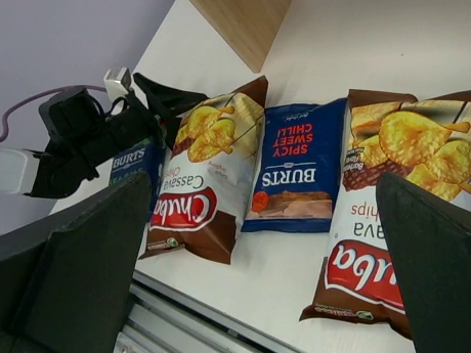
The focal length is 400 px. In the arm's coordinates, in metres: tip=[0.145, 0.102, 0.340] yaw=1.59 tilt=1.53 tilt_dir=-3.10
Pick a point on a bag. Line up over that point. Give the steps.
Bag: at (297, 183)
Going straight down, the gripper lands at: (445, 329)
Offset right in the picture: about -0.131 m
Offset up in the picture: about 0.182 m
Picture right, in the arm's axes = (cos(yaw), sin(yaw)) = (cos(1.59), sin(1.59)) = (-0.019, 1.000)
Picture up, in the arm's axes = (-sin(yaw), cos(yaw)) = (-1.000, -0.019)
Move = offset right * picture right + offset up * picture up = -0.131 * (-0.019, 1.000) + 0.182 * (-1.000, -0.019) = (-0.180, -0.134) m
Goal = tip + move = (0.145, 0.102) + (-0.180, -0.134) = (-0.035, -0.032) m
Length of the move = sqrt((-0.180)^2 + (-0.134)^2) = 0.224 m
Lined up before moving (within 0.02 m)? 0.224 >= 0.02, so no
